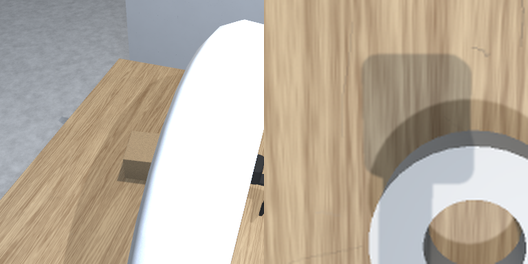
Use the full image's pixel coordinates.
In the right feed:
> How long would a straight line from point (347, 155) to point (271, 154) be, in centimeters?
About 2.5 centimeters.
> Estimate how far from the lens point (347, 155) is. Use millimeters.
About 212 millimeters.
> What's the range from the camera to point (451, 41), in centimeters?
Roughly 19.8 centimeters from the viewpoint.
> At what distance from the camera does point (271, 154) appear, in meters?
Roughly 0.215 meters from the viewpoint.
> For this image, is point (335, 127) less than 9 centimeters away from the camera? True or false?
False
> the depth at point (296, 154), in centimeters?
Its depth is about 21.4 centimeters.
